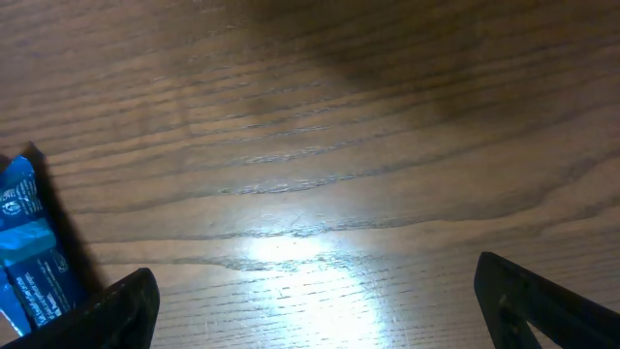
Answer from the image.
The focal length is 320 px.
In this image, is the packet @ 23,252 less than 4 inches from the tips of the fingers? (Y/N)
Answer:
N.
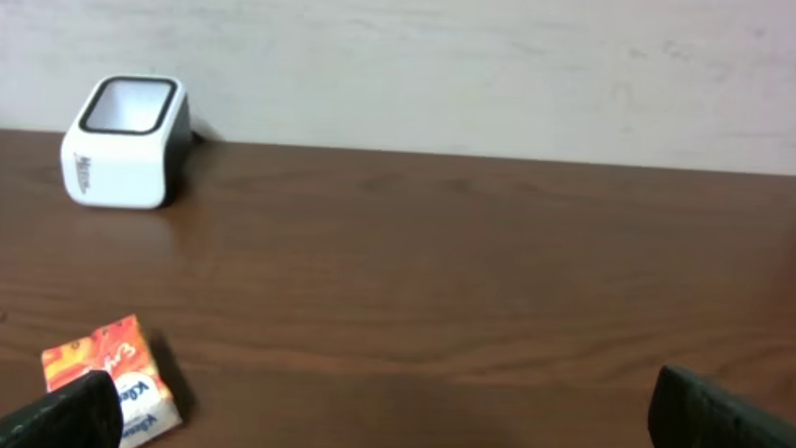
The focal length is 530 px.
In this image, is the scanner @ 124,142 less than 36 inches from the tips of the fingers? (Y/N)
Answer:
Y.
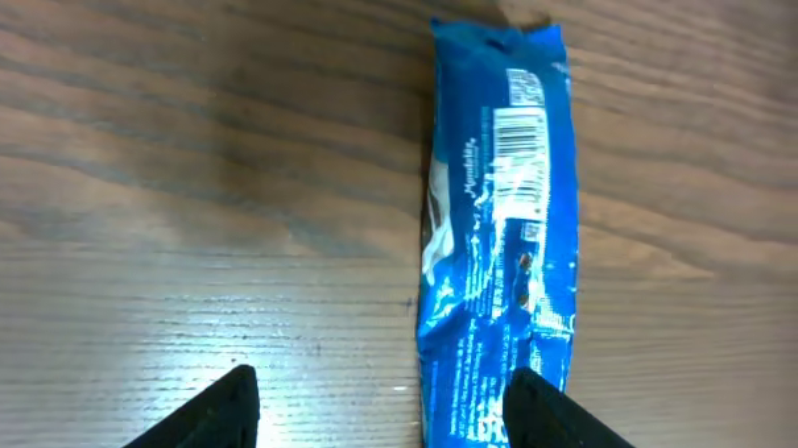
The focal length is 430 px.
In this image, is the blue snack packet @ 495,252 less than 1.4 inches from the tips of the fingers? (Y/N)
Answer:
N.
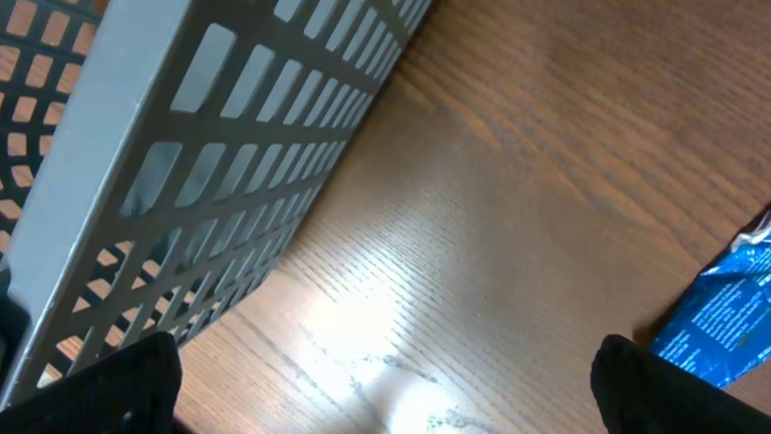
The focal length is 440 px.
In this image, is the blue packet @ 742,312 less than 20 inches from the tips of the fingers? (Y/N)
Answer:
Y.
